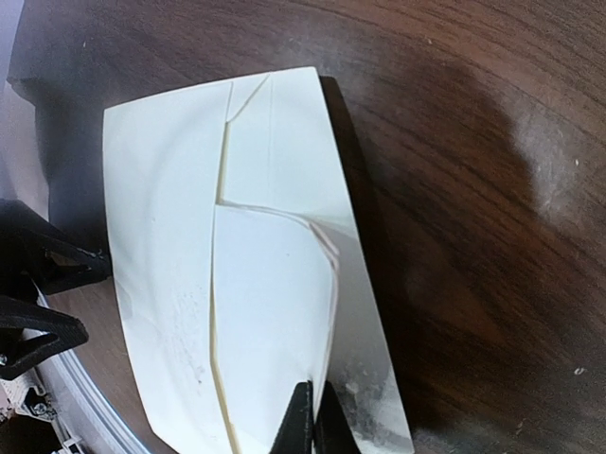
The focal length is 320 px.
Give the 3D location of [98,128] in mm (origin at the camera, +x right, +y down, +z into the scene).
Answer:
(-116, -54, 146)

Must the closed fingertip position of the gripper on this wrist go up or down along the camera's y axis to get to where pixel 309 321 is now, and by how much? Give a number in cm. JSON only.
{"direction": "up", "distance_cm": 2.6}

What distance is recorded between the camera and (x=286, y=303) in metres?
0.095

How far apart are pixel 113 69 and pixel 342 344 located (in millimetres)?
167

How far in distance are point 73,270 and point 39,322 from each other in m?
0.062

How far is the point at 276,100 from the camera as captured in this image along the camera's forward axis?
8.8 cm

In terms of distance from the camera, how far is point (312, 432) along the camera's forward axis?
0.069 meters

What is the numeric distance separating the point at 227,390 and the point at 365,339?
0.232ft

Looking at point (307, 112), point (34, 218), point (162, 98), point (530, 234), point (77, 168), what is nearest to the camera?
point (530, 234)

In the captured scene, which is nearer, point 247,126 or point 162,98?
point 247,126

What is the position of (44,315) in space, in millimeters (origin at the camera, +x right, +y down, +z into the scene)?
(-120, 41, 108)

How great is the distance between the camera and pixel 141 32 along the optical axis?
118 mm

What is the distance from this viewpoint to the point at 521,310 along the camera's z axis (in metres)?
0.066

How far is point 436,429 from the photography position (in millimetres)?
82

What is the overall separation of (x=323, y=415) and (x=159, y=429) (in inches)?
7.07

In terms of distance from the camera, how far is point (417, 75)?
0.070 m

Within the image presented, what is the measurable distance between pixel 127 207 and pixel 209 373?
0.281 ft

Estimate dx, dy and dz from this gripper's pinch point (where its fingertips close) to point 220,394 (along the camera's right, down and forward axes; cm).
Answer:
(-4.0, 2.0, 3.2)

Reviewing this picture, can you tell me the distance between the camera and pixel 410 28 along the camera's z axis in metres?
0.068

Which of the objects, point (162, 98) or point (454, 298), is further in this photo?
point (162, 98)

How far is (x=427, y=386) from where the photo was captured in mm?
82

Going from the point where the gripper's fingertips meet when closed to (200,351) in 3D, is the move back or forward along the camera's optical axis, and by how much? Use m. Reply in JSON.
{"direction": "forward", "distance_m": 0.032}

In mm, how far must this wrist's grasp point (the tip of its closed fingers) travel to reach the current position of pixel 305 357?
14

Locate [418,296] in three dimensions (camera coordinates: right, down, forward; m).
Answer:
(0.029, 0.019, 0.079)

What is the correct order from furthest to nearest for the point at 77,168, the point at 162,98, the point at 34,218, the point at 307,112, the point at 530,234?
the point at 77,168, the point at 34,218, the point at 162,98, the point at 307,112, the point at 530,234

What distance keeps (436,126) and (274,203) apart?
5.0 cm

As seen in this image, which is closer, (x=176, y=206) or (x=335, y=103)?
(x=335, y=103)
